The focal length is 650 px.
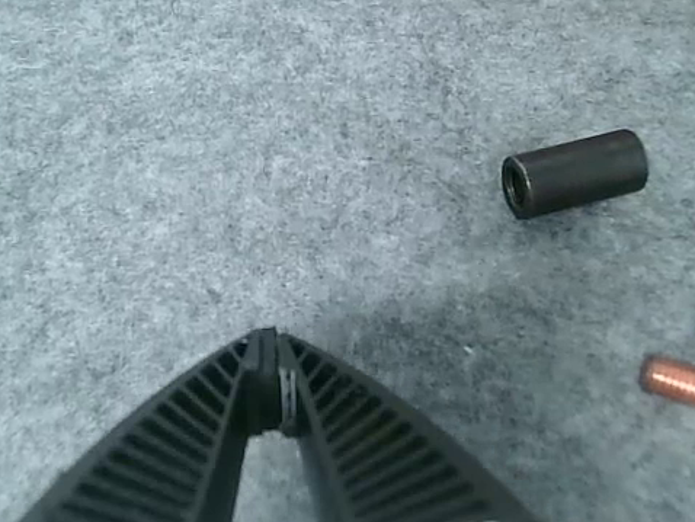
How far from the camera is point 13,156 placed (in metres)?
0.20

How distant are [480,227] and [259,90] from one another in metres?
0.08

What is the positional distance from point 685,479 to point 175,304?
0.14m

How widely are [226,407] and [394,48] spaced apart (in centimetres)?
14.8

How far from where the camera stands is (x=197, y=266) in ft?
0.61

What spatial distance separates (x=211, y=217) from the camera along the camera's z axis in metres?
0.19

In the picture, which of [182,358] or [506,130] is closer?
[182,358]

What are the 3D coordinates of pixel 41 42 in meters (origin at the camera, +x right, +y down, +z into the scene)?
(-0.105, -0.075, 0.220)

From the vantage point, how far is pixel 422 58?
0.695ft

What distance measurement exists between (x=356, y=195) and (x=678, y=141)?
95mm

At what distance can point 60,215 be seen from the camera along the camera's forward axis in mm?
192

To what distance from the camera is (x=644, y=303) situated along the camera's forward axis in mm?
178

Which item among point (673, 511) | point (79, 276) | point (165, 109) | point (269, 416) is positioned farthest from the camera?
point (165, 109)

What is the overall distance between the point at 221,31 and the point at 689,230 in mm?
158

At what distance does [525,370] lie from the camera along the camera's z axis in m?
0.17

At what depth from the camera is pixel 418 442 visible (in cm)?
9.4

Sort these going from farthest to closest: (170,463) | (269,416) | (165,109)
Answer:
(165,109) → (269,416) → (170,463)

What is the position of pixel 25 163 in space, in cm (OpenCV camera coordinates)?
(-10.0, -3.0, 20.0)

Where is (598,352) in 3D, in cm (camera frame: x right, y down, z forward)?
(6.4, 2.3, 17.3)

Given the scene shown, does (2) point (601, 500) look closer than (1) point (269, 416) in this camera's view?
No

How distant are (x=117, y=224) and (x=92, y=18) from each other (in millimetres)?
84

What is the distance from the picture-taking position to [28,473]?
165 mm

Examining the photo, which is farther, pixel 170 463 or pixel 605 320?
pixel 605 320
